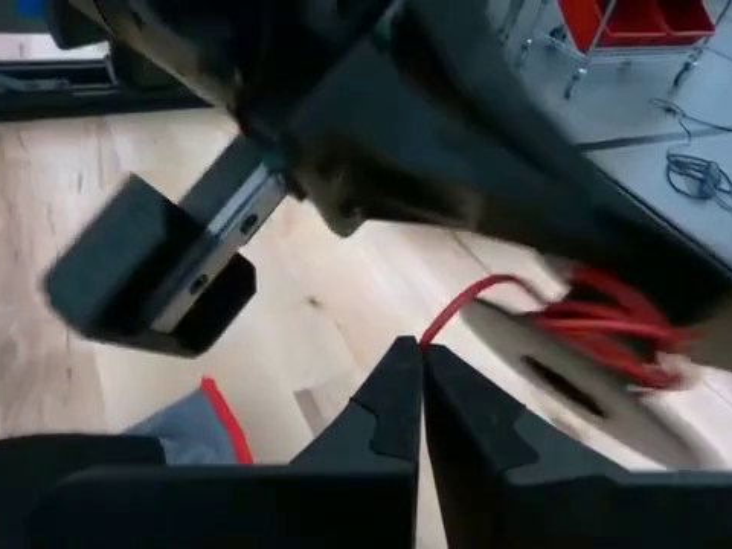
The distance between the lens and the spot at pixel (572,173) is 11.0 centimeters.
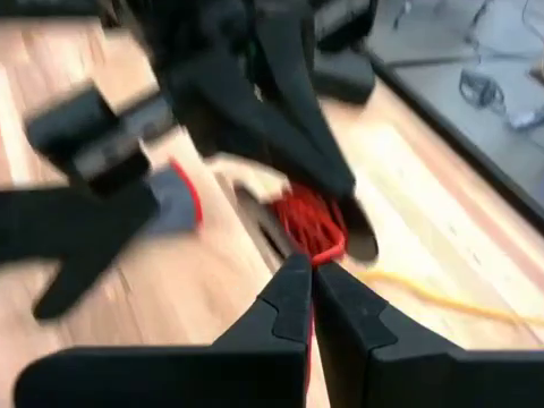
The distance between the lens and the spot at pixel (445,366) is 3.9 centimeters.
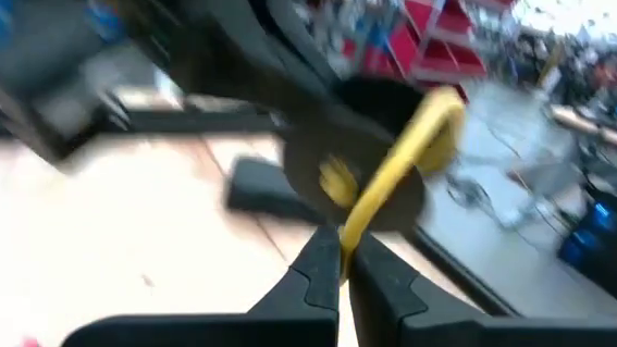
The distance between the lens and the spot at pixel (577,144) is 212.9 centimeters.
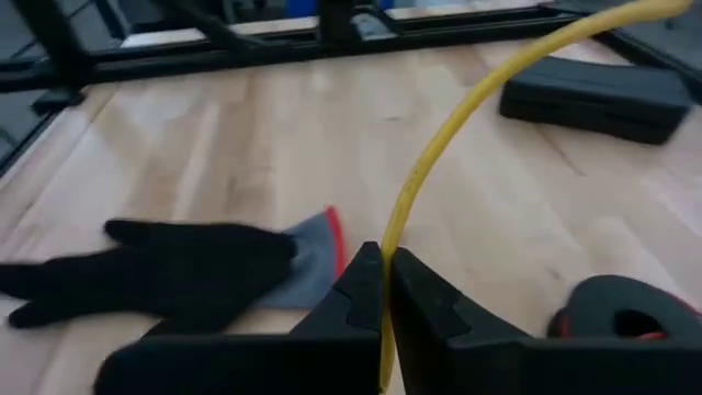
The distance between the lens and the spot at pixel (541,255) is 24.8 centimeters.
